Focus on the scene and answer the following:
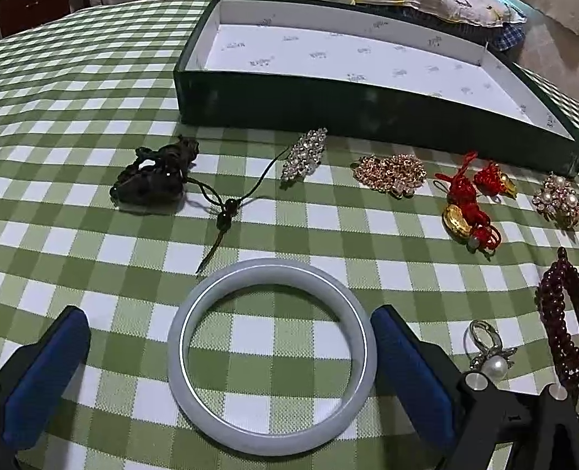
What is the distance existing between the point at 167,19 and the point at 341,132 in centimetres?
27.3

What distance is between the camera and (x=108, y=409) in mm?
86

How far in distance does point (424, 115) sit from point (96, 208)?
0.179 metres

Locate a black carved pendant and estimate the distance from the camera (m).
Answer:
(151, 176), 0.134 m

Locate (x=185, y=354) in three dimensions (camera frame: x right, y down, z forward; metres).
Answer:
(-0.032, 0.038, 0.099)

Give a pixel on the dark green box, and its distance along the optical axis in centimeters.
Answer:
(340, 102), 16.9 centimeters

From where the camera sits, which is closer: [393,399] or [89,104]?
[393,399]

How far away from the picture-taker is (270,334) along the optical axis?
113 millimetres

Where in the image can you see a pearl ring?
(490, 349)

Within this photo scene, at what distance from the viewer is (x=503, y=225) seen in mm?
165

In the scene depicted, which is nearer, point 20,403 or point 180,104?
point 20,403

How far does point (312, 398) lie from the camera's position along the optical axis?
101mm

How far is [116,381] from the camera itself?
0.303 feet

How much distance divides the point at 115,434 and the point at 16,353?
0.128ft

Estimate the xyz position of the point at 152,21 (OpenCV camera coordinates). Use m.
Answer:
(-0.144, -0.239, 0.300)

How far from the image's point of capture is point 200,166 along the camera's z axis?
15.9 cm

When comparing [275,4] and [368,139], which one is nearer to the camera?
[368,139]

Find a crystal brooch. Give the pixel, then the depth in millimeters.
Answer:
(304,153), 165 millimeters

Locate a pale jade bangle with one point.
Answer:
(270,355)

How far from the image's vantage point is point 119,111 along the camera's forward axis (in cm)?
18.2

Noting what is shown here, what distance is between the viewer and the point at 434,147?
19.5 cm

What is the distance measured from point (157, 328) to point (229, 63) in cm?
20.7
